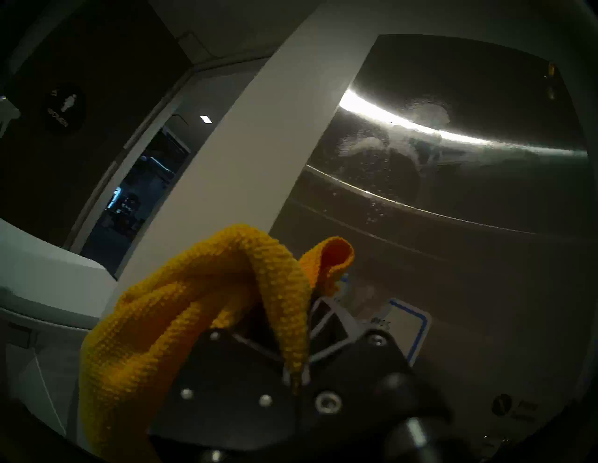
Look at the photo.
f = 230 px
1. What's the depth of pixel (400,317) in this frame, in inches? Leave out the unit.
6.3
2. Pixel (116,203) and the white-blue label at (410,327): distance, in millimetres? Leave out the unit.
4803
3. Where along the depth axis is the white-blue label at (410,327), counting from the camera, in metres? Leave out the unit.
0.155
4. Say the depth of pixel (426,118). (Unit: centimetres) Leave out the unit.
22.5
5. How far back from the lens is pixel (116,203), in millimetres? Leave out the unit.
3663
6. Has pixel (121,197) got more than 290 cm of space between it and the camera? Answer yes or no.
Yes.
